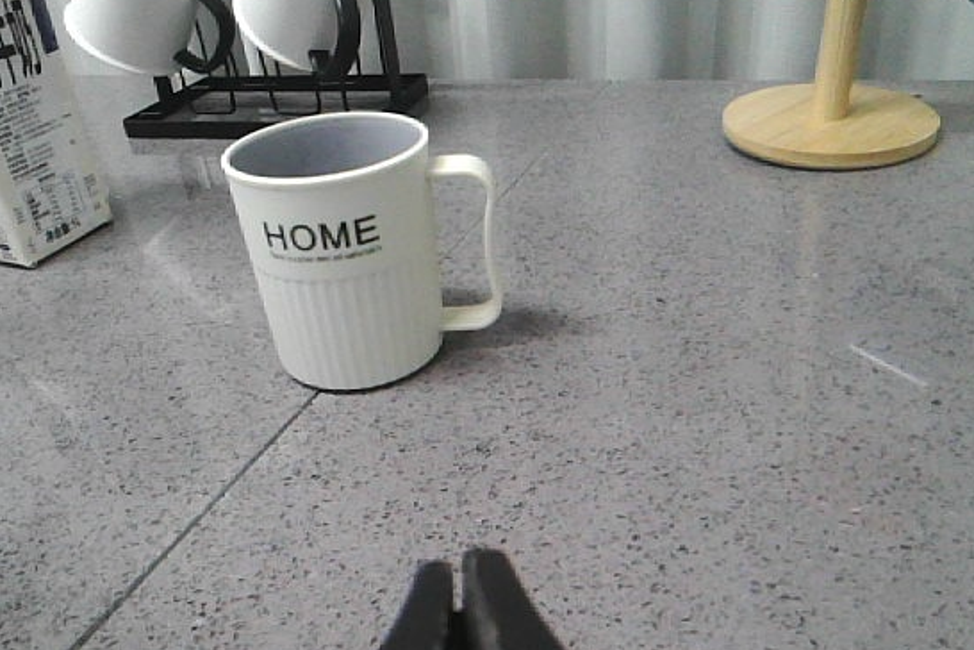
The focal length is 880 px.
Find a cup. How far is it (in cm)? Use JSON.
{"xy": [332, 197], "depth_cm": 32.3}
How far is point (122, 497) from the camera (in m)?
0.33
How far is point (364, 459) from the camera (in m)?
0.34
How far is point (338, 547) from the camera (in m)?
0.30
